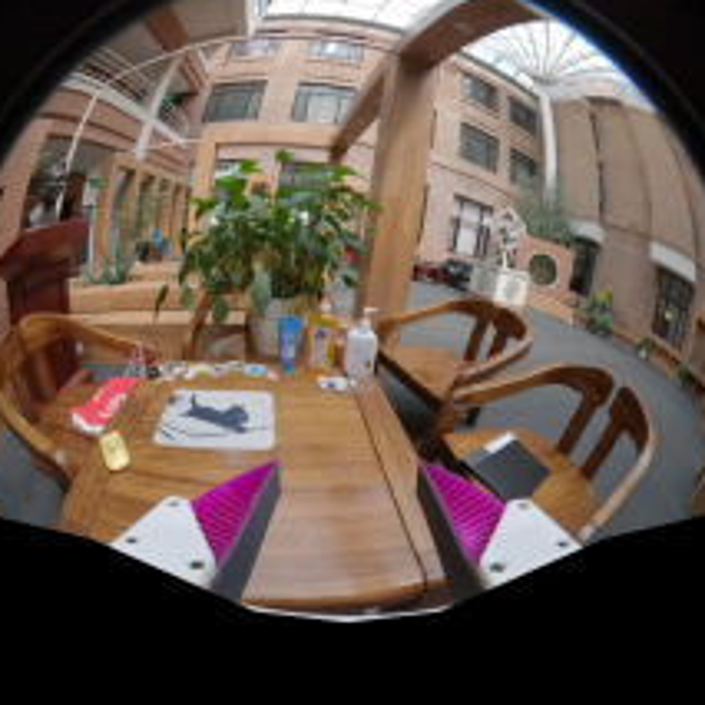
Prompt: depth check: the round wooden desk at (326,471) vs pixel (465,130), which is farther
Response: Pixel (465,130)

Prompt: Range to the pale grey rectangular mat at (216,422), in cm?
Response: 55.2 cm

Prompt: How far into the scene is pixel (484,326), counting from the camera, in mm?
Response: 1521 mm

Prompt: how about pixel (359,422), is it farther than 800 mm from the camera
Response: Nope

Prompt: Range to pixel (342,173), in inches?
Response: 38.1 in

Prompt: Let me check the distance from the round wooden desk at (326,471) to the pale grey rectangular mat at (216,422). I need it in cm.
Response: 25.7 cm

